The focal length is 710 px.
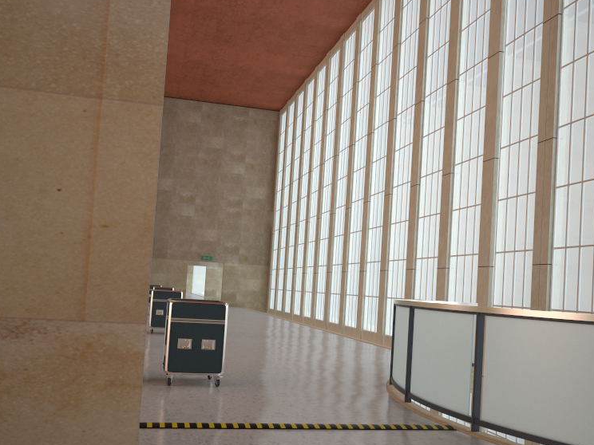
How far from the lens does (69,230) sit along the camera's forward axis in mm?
6584

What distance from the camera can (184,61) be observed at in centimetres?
5073

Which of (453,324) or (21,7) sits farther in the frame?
(453,324)

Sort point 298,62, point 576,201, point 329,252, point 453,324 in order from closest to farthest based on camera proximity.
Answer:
point 453,324
point 576,201
point 329,252
point 298,62

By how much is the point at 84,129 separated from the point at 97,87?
418 millimetres

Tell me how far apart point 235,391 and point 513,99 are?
46.3ft

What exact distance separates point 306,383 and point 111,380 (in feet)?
25.4

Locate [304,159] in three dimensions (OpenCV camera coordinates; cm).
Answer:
(57, -454, 5158)

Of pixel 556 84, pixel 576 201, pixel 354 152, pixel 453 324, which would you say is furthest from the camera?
pixel 354 152

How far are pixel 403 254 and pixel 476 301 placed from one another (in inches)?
294

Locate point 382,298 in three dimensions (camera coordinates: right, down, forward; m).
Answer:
(3.88, 3.48, 31.98)

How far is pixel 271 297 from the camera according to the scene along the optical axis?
60.4m

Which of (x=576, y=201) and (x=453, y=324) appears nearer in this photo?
(x=453, y=324)

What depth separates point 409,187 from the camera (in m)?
30.2

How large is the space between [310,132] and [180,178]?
15240 millimetres

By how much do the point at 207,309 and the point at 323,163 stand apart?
109 ft

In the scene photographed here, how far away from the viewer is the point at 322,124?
46216 mm

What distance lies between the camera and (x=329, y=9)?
39.5 meters

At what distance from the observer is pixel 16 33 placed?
261 inches

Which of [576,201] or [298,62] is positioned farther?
[298,62]

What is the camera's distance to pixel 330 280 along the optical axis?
41.4 metres

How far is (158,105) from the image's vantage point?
681 cm

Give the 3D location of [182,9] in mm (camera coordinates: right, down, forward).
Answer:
(-6493, -12102, 41242)
